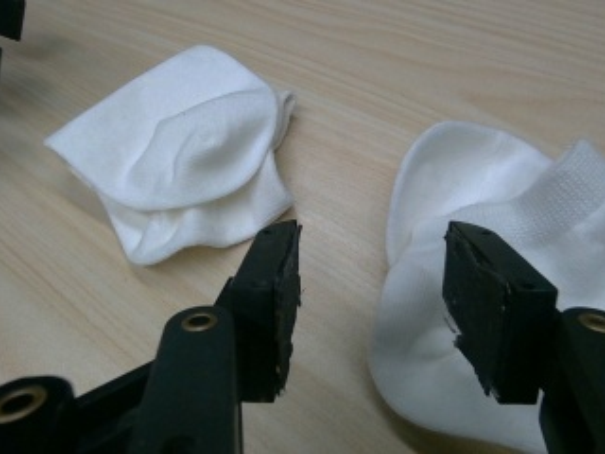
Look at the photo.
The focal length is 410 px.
At what distance from the camera does the folded sock located at (x=182, y=150) appear? [cm] Round it. Leave out the unit. If something is missing from the image, reply missing.
Answer:
15
What's the depth to the surface at (x=443, y=294)? [cm] Round it. Leave out the unit.
Answer:
11
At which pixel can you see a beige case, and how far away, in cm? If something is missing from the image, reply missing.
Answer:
missing
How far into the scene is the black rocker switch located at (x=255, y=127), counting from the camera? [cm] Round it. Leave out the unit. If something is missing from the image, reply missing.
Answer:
missing
